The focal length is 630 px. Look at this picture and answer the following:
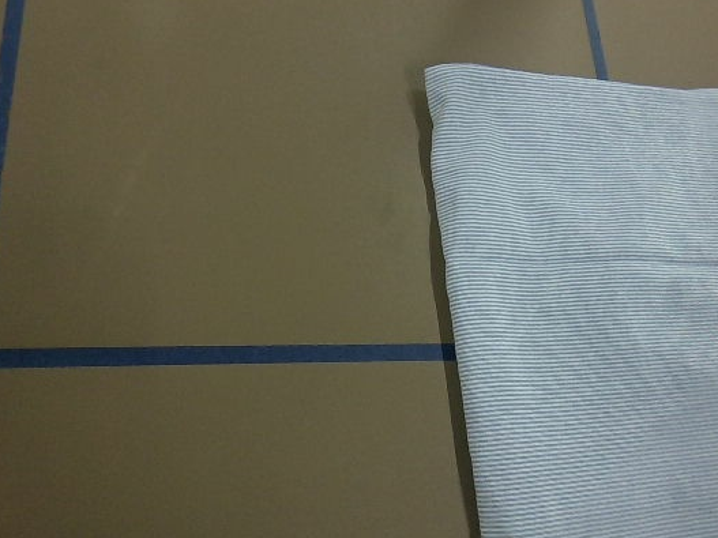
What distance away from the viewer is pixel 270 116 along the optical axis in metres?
0.390

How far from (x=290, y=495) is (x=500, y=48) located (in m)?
0.326

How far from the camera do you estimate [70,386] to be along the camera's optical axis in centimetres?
32.2

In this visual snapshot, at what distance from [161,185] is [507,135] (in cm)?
22.2

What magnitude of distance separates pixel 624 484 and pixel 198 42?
1.207 ft

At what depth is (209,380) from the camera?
1.106ft

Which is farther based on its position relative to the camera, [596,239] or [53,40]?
[596,239]

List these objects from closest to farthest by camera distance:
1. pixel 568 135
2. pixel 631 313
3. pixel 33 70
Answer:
pixel 33 70 → pixel 631 313 → pixel 568 135

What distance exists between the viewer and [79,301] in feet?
1.096

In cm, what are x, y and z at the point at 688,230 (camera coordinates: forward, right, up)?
(43.2, 22.5, 2.6)

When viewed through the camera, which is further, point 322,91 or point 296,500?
point 322,91

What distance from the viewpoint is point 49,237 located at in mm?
340

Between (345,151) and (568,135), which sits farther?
(568,135)

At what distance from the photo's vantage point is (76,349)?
12.88 inches

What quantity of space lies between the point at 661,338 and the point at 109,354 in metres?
0.328

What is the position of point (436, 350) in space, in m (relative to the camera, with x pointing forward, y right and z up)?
(0.371, 0.045, -0.048)

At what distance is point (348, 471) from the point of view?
13.38 inches

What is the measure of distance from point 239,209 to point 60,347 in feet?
0.394

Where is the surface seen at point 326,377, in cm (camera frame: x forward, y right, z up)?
(35.1, -1.8, -6.0)

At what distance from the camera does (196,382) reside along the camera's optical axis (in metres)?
0.336

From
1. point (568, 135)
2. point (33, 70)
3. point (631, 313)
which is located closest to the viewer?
point (33, 70)

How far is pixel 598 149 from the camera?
0.434 metres

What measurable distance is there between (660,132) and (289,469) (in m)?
0.344
